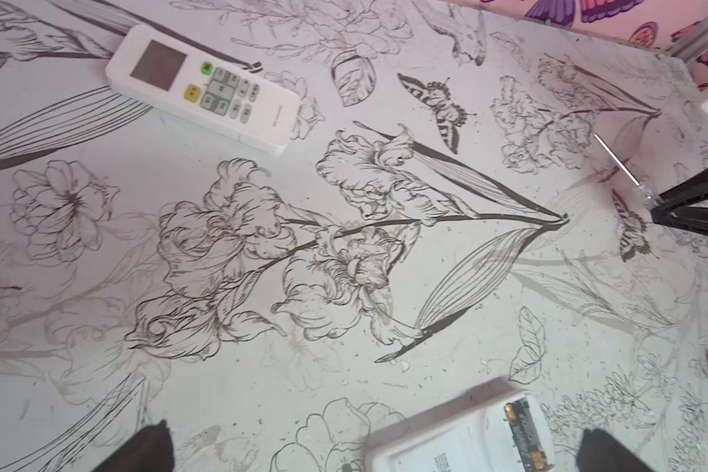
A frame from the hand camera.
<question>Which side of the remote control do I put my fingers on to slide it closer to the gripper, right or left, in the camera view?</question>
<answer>right</answer>
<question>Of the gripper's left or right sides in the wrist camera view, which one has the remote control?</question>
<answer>right</answer>
